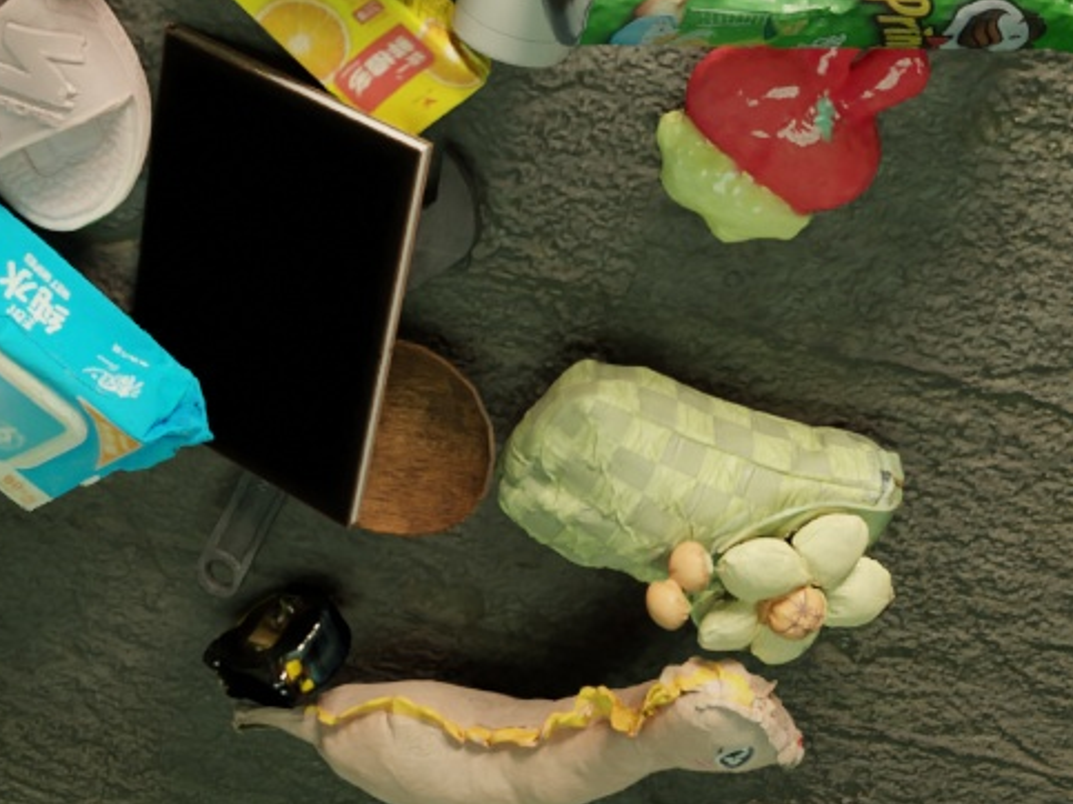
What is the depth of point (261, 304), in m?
0.933
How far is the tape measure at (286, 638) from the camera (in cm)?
104.8
